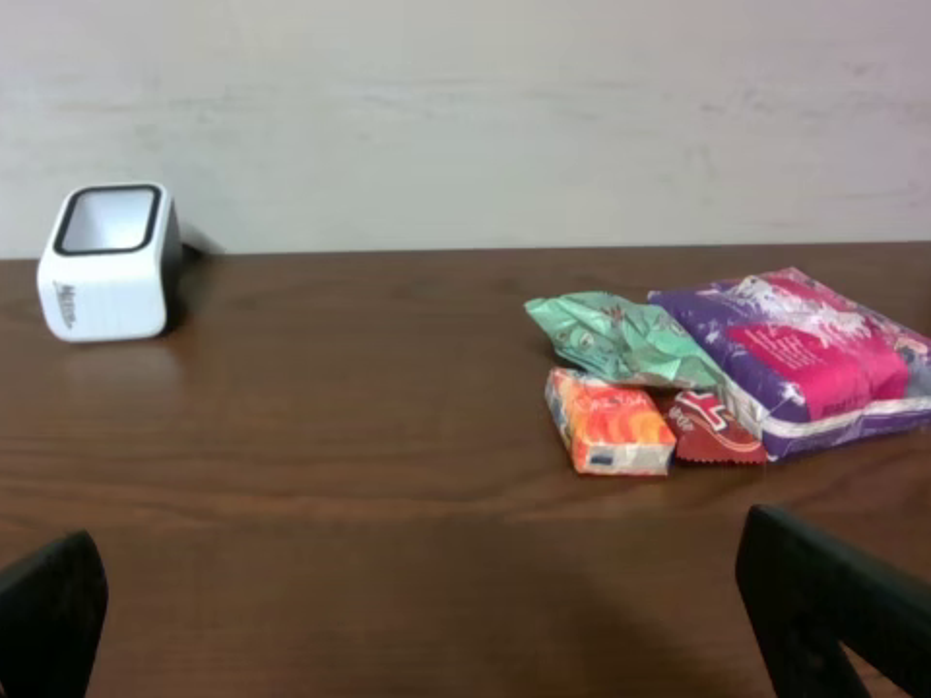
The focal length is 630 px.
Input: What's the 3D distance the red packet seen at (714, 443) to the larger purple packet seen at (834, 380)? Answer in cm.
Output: approximately 7.0 cm
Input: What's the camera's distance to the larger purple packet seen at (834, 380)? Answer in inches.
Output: approximately 13.0 in
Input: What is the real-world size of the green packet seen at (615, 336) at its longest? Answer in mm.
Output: approximately 110 mm
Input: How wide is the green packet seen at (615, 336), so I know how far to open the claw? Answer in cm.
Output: approximately 4.9 cm
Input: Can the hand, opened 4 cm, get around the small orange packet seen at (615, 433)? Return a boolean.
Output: false
